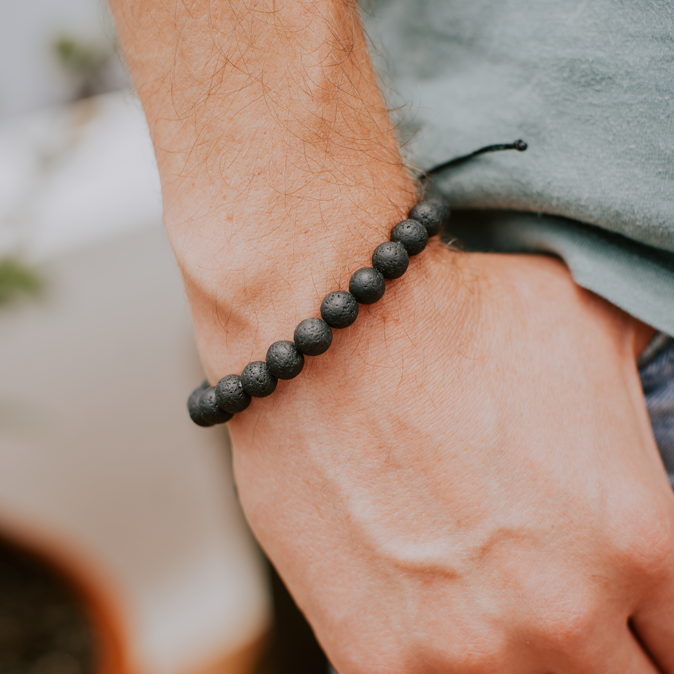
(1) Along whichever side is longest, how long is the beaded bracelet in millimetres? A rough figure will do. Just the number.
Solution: 65
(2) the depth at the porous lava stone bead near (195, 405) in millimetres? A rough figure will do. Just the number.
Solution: 167
